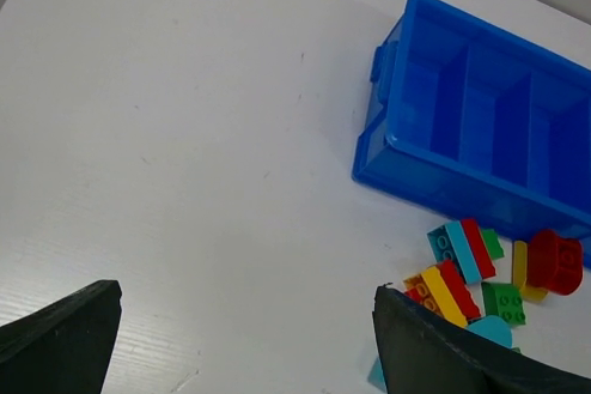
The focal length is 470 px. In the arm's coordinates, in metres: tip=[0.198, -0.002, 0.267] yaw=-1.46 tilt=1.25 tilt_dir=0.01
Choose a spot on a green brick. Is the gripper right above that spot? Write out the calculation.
Green brick: pixel (504, 303)
Where the gripper would land: (167, 367)
Gap right in the picture ≈ 0.327 m
Gap up in the picture ≈ 0.069 m
Picture right, in the arm's axes = (cos(yaw), sin(yaw)) = (cos(-1.46), sin(-1.46)) = (0.111, -0.994)
Picture up, in the arm's axes = (-sin(yaw), cos(yaw)) = (0.994, 0.111)
Move = gap right × picture right + gap up × picture up = 0.327 × (0.111, -0.994) + 0.069 × (0.994, 0.111) = (0.105, -0.317) m
Goal = tip + move = (0.198, -0.002) + (0.105, -0.317) = (0.303, -0.319) m
Distance to move = √(0.105² + (-0.317)²) = 0.334 m
Lined up (within 0.02 m)? 0.334 ≥ 0.02, so no
